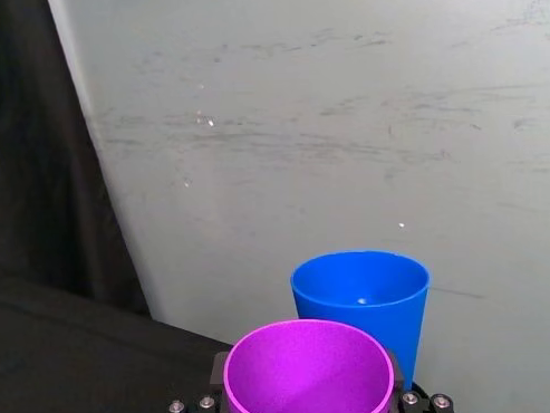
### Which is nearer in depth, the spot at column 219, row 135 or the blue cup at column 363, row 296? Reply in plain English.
Looking at the spot at column 219, row 135 and the blue cup at column 363, row 296, what sits nearer the lens is the blue cup at column 363, row 296.

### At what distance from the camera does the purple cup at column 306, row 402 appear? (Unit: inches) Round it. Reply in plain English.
The purple cup at column 306, row 402 sits 6 in from the camera.

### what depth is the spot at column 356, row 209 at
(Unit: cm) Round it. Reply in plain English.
Seen from the camera, the spot at column 356, row 209 lies at a depth of 63 cm.

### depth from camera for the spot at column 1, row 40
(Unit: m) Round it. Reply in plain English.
The distance between the lens and the spot at column 1, row 40 is 0.70 m.

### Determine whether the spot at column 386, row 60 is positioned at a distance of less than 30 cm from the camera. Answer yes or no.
no

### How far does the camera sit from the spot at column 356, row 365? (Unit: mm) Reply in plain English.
Measured from the camera, the spot at column 356, row 365 is 153 mm away.

